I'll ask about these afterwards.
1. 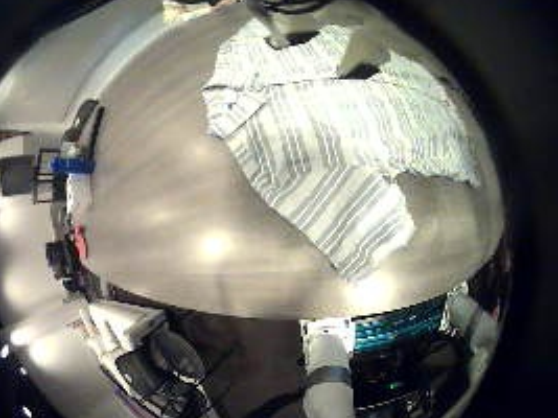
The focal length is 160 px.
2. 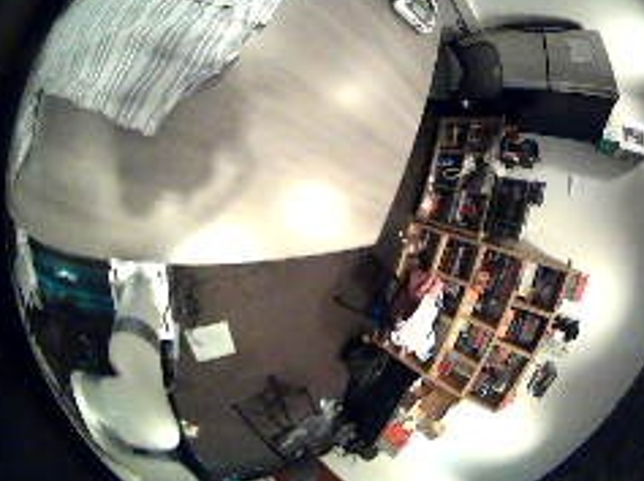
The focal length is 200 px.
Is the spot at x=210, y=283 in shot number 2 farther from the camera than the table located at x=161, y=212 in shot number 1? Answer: Yes
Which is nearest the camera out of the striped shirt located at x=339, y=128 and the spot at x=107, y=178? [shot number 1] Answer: The striped shirt located at x=339, y=128
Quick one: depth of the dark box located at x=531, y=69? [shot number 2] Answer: Roughly 67.1 centimetres
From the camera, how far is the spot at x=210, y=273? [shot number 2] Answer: Roughly 113.1 centimetres
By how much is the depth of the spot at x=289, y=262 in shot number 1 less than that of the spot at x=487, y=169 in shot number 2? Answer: 125.9 centimetres
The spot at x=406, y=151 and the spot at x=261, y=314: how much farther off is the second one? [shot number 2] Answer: Roughly 87.5 centimetres
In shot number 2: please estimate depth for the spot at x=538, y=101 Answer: Roughly 70.6 centimetres
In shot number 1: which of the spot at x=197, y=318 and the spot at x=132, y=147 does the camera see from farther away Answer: The spot at x=197, y=318
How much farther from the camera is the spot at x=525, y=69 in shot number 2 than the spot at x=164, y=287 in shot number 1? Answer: 40.6 centimetres
